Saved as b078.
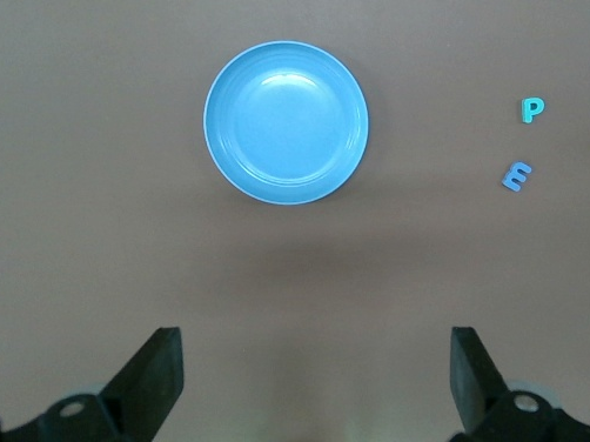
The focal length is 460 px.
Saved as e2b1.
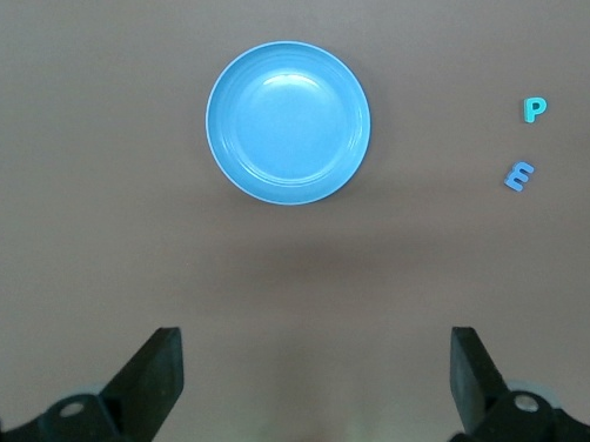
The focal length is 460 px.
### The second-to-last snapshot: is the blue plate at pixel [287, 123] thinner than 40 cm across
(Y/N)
Y

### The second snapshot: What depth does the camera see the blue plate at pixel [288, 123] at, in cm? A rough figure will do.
57 cm

